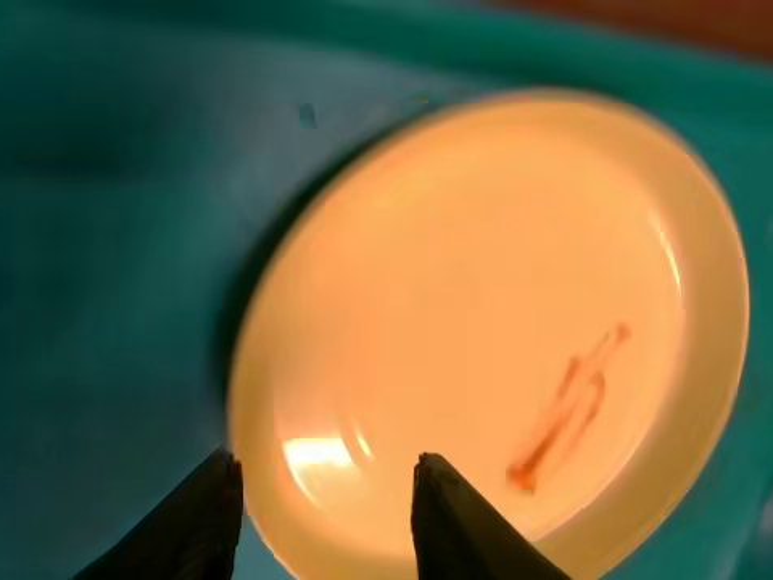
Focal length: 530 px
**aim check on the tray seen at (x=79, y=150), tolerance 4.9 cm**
nope

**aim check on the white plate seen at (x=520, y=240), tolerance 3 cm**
nope

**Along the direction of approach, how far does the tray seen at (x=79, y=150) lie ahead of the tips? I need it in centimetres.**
about 7.2 cm

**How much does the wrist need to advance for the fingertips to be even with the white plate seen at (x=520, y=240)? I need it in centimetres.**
about 9.5 cm

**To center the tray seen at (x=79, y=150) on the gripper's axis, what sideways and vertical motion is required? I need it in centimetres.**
left 6.6 cm / up 4.4 cm

